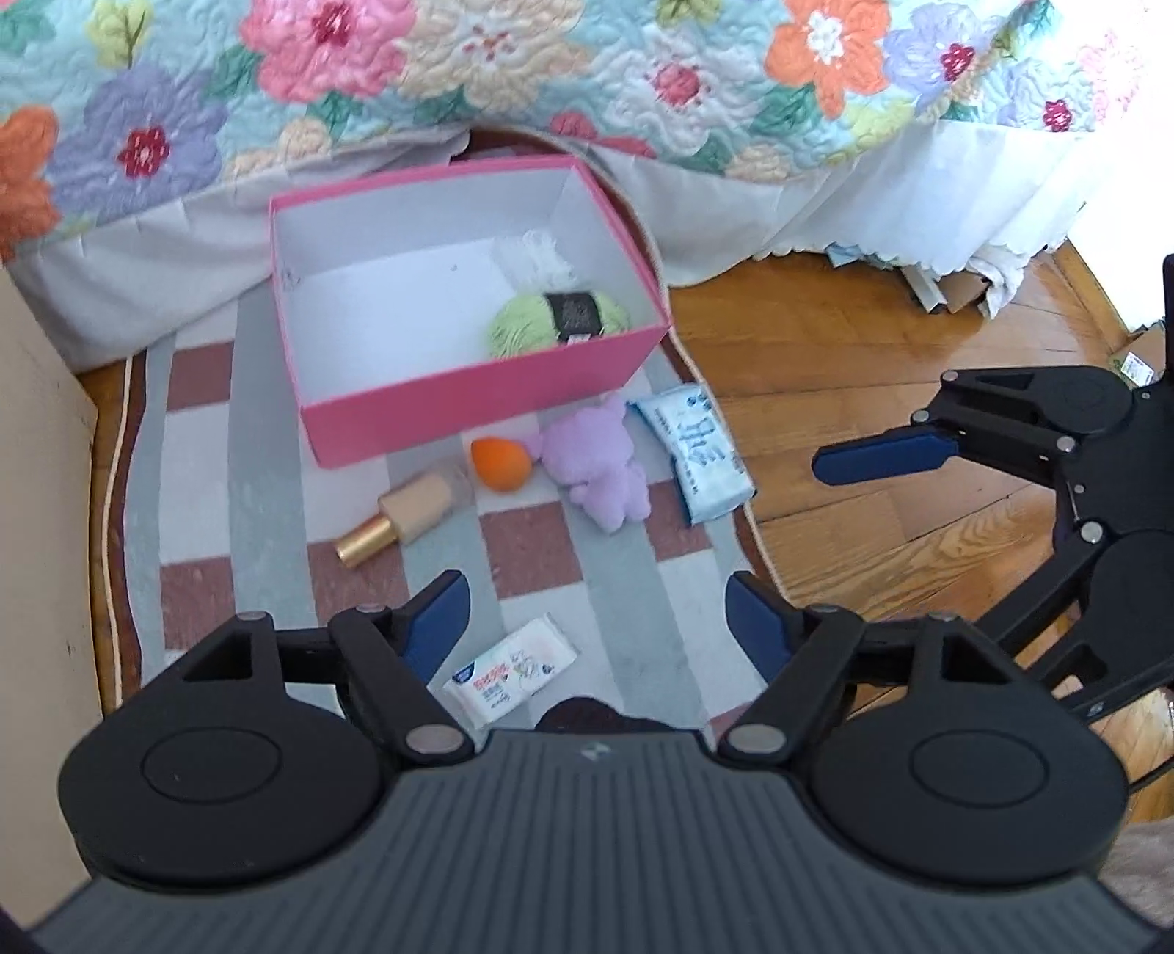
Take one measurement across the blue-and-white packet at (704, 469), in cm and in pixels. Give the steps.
Physical size ≈ 12.3 cm
Edge pixels: (666, 391), (726, 513)
Size in the image = √((726 − 666)² + (513 − 391)²) = 136 px
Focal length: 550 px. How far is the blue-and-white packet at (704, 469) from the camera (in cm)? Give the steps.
Depth = focal length × physical size ÷ size in the image = 550 × 12.3 ÷ 136 = 49.7 cm
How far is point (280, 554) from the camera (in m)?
0.361
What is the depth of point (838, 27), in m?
0.364
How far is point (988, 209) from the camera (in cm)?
51.1
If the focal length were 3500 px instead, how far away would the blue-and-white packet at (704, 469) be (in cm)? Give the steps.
Depth = focal length × physical size ÷ size in the image = 3500 × 12.3 ÷ 136 = 316.5 cm
